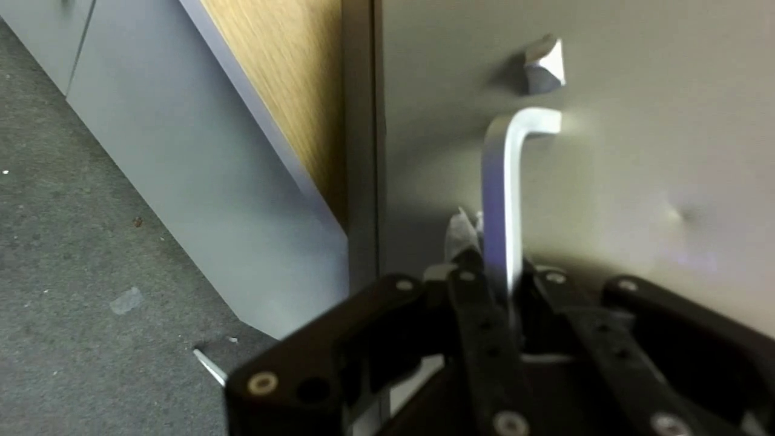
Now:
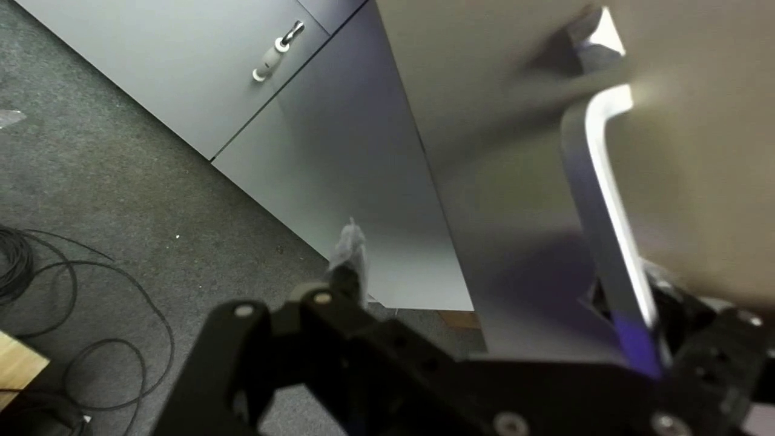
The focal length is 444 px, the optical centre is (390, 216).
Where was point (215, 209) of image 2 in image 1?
[68, 154]
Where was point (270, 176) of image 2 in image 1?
[115, 133]
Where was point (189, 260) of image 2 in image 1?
[12, 202]
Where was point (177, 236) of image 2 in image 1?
[5, 171]
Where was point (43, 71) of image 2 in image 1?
out of view
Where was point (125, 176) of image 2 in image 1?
out of view
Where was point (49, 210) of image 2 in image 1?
out of view
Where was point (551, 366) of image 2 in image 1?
on the gripper
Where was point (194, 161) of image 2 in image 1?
[59, 93]
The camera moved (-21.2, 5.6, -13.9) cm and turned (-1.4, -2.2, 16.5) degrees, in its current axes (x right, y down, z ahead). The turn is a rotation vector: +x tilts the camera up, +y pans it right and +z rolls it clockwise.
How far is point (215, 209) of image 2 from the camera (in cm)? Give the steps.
In image 1: (68, 154)
Lens distortion: small
With the camera's turn undone = (68, 154) rotated by (1.4, 2.2, -16.5) degrees = (87, 234)
Disparity in x = 87 - 215 = -128 px
Pixels from centre = 87 - 390 = -303 px
Depth = (focal length * move right - pixels from centre * move ahead) / disparity = (444 * (-21.2) - (-303) * (-13.9)) / (-128) = (-9412.8 - 4211.7) / (-128) = -13624.5 / (-128) = 106.4 cm
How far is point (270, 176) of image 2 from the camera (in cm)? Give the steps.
In image 1: (115, 133)
Lens distortion: small
With the camera's turn undone = (115, 133) rotated by (1.4, 2.2, -16.5) degrees = (124, 202)
Disparity in x = 124 - 270 = -146 px
Pixels from centre = 124 - 390 = -266 px
Depth = (focal length * move right - pixels from centre * move ahead) / disparity = (444 * (-21.2) - (-266) * (-13.9)) / (-146) = (-9412.8 - 3697.4) / (-146) = -13110.2 / (-146) = 89.8 cm
